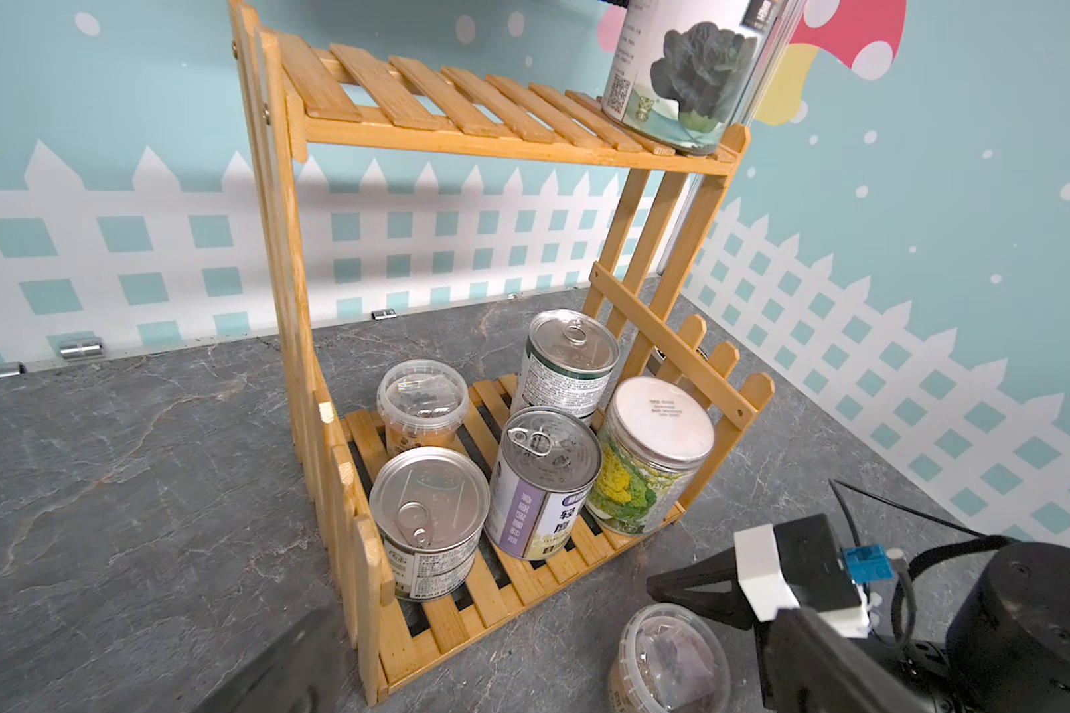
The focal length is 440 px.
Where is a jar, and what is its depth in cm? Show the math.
Location: (657, 433)
Opposite edges: (620, 533), (675, 386)
Size in pixels = √((675 − 620)² + (533 − 386)²) = 157 px
Physical size ≈ 12.5 cm
Distance from the camera = focal length × physical size ÷ size in pixels = 440 × 12.5 ÷ 157 = 35.0 cm
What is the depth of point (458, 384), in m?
0.366
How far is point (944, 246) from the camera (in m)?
0.572
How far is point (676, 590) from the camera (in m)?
0.313
